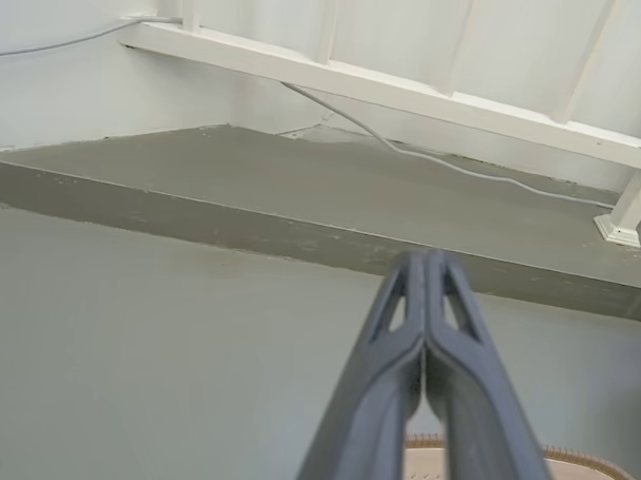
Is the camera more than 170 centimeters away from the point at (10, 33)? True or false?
False.
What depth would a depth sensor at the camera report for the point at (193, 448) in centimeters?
55.4
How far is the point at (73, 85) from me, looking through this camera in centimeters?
75.7
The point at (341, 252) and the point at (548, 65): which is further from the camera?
point at (548, 65)
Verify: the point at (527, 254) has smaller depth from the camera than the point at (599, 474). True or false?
False.
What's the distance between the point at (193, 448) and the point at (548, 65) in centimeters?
87.0
